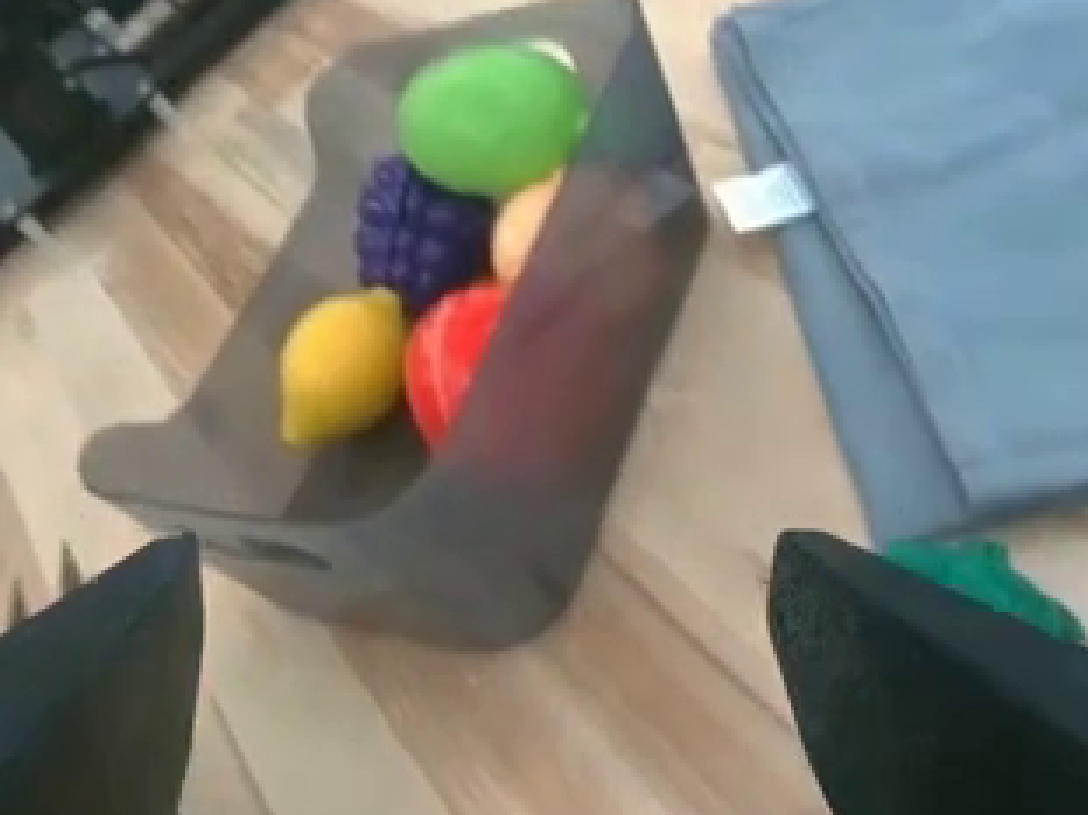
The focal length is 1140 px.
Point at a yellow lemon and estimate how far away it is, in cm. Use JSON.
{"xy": [351, 334], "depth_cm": 38.3}
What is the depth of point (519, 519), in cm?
29.4
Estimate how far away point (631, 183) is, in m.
0.332
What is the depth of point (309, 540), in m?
0.278
